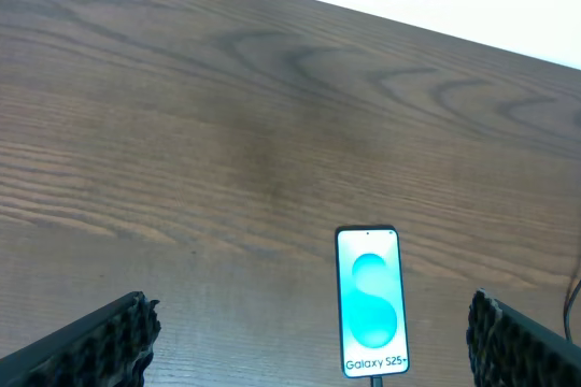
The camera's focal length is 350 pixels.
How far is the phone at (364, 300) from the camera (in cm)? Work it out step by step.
Physical span: about 7.4 cm
Endpoints: (338, 302), (402, 298)
Apparent span = sqrt((402 - 338)^2 + (302 - 298)^2) = 64 px
Depth = focal length * physical span / apparent span = 350 * 7.4 / 64 = 40.5 cm
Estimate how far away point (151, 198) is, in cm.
37.2
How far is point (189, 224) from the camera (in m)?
0.37
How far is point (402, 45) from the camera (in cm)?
48.9
